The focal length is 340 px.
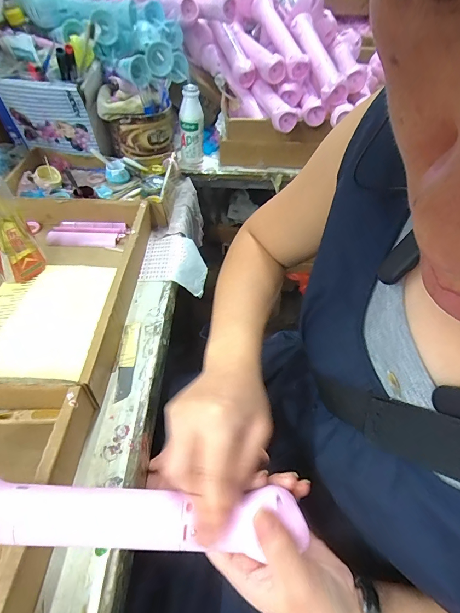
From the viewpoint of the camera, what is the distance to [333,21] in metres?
0.844

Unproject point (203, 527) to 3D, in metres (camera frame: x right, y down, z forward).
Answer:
(-0.018, 0.147, 0.224)

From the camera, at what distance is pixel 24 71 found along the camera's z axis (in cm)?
58.6

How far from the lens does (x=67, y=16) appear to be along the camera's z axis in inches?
25.18

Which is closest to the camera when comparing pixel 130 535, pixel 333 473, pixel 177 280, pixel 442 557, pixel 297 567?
pixel 442 557

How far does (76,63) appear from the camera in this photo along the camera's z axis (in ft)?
1.938

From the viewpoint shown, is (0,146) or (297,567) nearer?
(297,567)

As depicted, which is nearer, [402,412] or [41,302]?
[402,412]

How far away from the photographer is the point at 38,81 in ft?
1.916

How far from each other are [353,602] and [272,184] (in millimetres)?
724

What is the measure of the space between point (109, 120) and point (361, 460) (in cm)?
71.0

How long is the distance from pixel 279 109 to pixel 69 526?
69.6cm

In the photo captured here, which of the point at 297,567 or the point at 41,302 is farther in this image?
the point at 41,302

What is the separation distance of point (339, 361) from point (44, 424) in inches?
11.92

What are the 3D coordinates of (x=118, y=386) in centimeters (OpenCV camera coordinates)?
(-13.0, 9.3, 39.6)

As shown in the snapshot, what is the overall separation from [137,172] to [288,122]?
31.0cm

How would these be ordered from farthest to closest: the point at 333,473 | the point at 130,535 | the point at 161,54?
the point at 161,54 > the point at 333,473 > the point at 130,535

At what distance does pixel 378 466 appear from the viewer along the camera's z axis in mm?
231

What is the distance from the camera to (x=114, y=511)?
0.243 metres

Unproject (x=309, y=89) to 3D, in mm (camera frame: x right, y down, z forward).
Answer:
(169, -463, 721)

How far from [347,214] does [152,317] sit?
30.4 centimetres

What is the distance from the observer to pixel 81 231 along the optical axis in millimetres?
567

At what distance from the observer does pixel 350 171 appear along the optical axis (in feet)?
0.795
